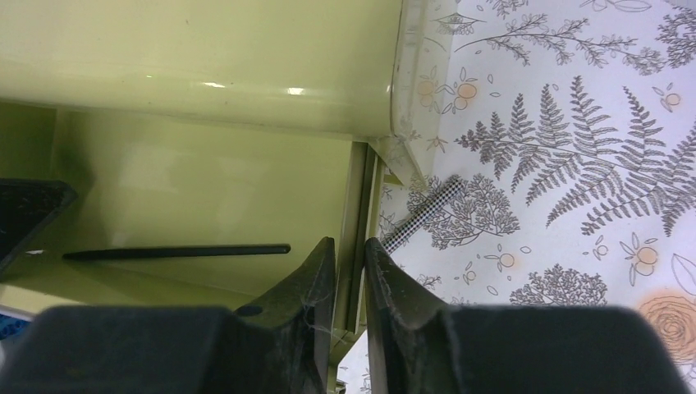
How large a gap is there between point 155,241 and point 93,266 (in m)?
0.045

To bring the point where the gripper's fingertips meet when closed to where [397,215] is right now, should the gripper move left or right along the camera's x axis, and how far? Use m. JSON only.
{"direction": "right", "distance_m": 0.034}

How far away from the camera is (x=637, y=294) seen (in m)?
0.217

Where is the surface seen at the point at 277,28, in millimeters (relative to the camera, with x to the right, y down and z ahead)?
(-21, -48, 99)

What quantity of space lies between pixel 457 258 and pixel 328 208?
0.357ft

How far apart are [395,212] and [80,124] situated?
8.74 inches

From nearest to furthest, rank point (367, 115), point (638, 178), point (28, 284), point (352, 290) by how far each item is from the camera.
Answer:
point (367, 115) < point (352, 290) < point (28, 284) < point (638, 178)

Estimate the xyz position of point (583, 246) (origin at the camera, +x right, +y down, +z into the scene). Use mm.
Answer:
(149, 29, 227)

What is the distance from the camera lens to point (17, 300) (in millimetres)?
169

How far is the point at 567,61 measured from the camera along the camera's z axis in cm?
23.9

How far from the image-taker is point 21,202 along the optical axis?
191mm

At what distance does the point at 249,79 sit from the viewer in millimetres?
100

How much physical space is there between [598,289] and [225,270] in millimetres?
230

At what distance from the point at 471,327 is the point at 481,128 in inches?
9.45

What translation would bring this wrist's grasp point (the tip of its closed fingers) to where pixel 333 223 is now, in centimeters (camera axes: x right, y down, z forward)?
(-0.9, -0.6, 3.8)

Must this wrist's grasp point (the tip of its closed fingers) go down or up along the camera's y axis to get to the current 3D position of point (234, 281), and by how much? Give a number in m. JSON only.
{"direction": "down", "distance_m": 0.028}

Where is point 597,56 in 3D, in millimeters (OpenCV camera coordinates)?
(164, -97, 235)

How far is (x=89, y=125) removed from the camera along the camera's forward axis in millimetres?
233

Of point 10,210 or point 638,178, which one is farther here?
point 638,178

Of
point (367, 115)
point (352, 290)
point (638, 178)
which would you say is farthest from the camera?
point (638, 178)

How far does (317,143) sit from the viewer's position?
0.193 metres

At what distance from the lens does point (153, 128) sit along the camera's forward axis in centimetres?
22.1

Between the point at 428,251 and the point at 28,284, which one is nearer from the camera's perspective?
the point at 28,284

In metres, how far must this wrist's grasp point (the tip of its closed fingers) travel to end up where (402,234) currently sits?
0.108

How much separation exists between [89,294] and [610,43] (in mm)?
343

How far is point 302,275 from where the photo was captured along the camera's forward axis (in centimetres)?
9.9

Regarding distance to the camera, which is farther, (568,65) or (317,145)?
(568,65)
